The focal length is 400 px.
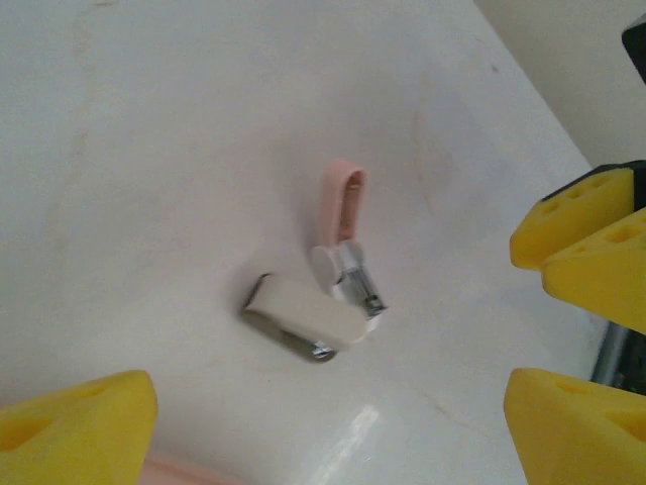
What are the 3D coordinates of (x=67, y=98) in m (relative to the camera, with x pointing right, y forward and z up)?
(-0.144, 0.221, 0.081)

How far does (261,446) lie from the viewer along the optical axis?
213 mm

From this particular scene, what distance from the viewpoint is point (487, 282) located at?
0.35m

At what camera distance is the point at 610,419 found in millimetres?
67

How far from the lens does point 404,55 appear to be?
0.40 meters

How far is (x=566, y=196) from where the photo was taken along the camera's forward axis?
194mm

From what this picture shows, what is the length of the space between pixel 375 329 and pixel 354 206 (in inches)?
3.54

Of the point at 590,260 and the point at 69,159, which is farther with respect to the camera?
the point at 69,159

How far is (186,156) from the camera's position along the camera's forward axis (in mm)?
245

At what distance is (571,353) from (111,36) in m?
0.46

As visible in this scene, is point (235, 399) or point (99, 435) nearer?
point (99, 435)

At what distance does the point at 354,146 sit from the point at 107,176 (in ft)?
0.60

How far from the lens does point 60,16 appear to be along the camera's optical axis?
23.4 cm

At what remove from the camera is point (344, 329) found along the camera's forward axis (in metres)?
0.21

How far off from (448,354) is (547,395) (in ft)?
0.77

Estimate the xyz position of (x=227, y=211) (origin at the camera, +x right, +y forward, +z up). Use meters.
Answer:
(-0.060, 0.247, 0.019)

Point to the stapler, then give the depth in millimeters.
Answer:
[320,297], 219 millimeters

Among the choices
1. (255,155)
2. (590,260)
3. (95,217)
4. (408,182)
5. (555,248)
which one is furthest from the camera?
(408,182)
